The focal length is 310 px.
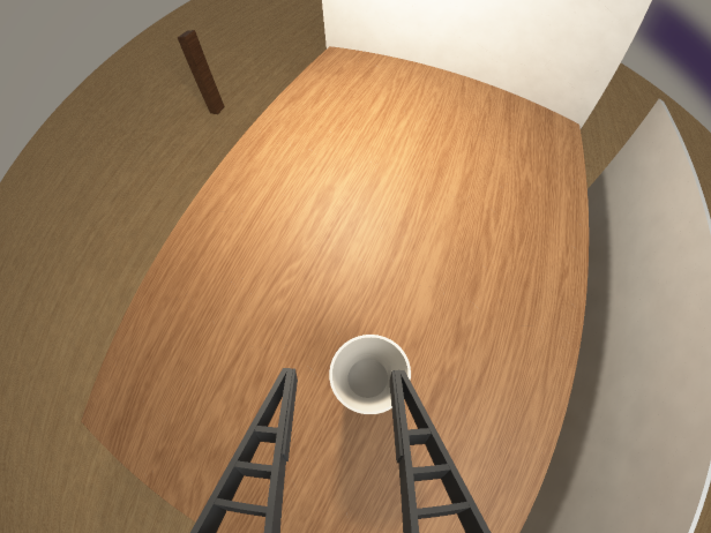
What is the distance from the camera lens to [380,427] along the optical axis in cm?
39.7

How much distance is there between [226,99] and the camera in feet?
5.819

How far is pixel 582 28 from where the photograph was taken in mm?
428

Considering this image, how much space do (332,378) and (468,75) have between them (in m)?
0.837

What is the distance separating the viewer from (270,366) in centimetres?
43.3

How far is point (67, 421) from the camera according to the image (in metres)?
0.950

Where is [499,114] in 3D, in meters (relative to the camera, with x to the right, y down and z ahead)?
(0.360, -0.378, 0.651)

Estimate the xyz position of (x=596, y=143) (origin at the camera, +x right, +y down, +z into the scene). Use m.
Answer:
(1.721, -0.876, 1.618)

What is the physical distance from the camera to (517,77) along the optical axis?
646 millimetres

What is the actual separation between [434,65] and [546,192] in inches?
18.96

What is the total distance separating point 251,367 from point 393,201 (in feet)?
1.209

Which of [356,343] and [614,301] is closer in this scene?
[356,343]

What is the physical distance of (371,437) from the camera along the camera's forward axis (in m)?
0.391

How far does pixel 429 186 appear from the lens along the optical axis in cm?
55.7

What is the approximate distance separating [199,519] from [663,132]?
97.7 cm

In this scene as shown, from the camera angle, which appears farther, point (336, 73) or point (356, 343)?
point (336, 73)

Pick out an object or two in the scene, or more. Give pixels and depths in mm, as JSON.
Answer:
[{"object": "cup", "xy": [366, 373], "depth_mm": 425}]

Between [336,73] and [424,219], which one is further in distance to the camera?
[336,73]
